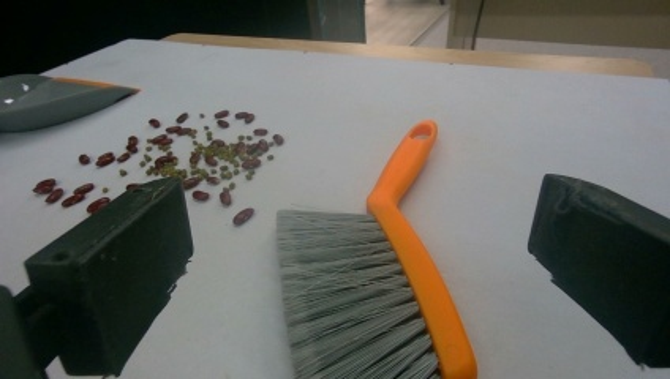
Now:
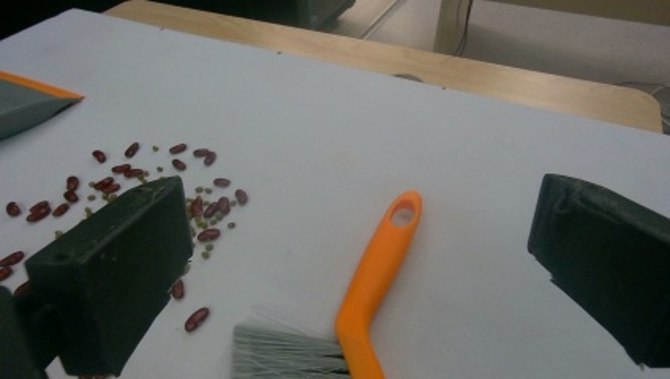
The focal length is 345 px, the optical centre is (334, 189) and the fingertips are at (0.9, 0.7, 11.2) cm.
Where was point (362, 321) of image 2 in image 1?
[392, 199]
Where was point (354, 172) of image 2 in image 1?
[376, 117]
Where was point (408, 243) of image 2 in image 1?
[428, 152]
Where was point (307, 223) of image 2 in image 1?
[337, 152]
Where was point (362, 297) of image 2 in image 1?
[390, 185]
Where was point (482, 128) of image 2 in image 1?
[488, 85]
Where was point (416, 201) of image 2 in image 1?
[432, 126]
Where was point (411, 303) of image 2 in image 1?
[435, 195]
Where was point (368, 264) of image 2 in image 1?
[394, 164]
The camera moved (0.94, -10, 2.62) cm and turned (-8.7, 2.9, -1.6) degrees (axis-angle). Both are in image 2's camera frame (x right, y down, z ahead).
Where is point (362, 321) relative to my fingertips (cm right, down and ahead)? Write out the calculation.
Match in image 1: (392, 199)
Lens distortion: small
Without the rotation = (392, 199) rotated by (8.7, -2.9, 1.6) degrees = (375, 148)
Disparity in y = 148 - 321 = -173 px
Pixels from centre = 148 - 189 = -41 px
Depth = (focal length · move down - pixels from centre · move ahead) / disparity = (345 · (-10) - (-41) · 2.62) / (-173) = (-3450 - (-107.42)) / (-173) = -3342.58 / (-173) = 19.3 cm
Right of the camera = (x - centre x) · depth / focal length = (362 - 334) · 19.3 / 345 = 1.6 cm
Down from the camera = (y - centre y) · depth / focal length = (321 - 189) · 19.3 / 345 = 7.4 cm
From the fingertips = (right, down, depth) - fingertips = (1.6, 7.4, 19.3) - (0.9, 0.7, 11.2) = (0.7, 6.7, 8.1) cm
Between the fingers? no
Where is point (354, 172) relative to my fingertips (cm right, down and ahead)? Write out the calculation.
Match in image 1: (376, 117)
Lens distortion: small
Without the rotation = (376, 117) rotated by (8.7, -2.9, 1.6) degrees = (363, 62)
Disparity in y = 62 - 172 = -110 px
Pixels from centre = 62 - 189 = -127 px
Depth = (focal length · move down - pixels from centre · move ahead) / disparity = (345 · (-10) - (-127) · 2.62) / (-110) = (-3450 - (-332.74)) / (-110) = -3117.26 / (-110) = 28.3 cm
Right of the camera = (x - centre x) · depth / focal length = (354 - 334) · 28.3 / 345 = 1.6 cm
Down from the camera = (y - centre y) · depth / focal length = (172 - 189) · 28.3 / 345 = -1.4 cm
From the fingertips = (right, down, depth) - fingertips = (1.6, -1.4, 28.3) - (0.9, 0.7, 11.2) = (0.7, -2.1, 17.1) cm
Between the fingers? no
